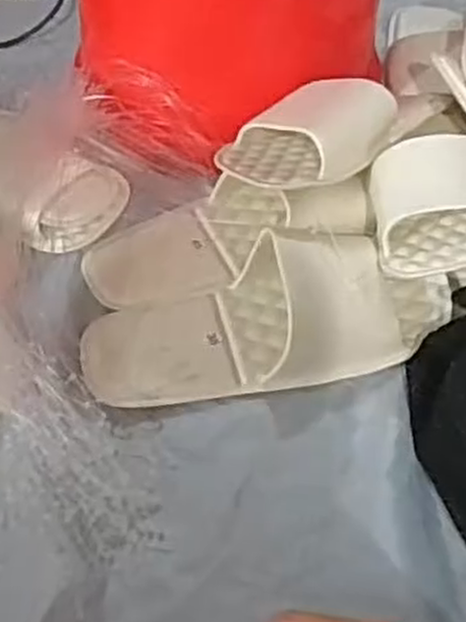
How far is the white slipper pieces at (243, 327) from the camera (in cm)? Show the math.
Edges: (80, 337), (449, 289)
Physical span ≈ 26.5 cm
Apparent span = sqrt((449 - 80)^2 + (337 - 289)^2) = 372 px
Focal length ≈ 790 px
Depth = focal length * physical span / apparent span = 790 * 26.5 / 372 = 56.3 cm
